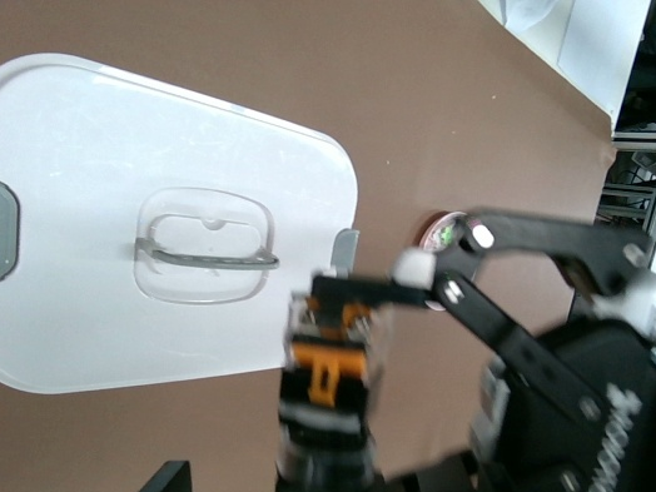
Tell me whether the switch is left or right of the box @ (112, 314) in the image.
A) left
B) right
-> B
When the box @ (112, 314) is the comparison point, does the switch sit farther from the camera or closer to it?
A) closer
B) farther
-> A
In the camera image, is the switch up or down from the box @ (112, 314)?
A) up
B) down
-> B
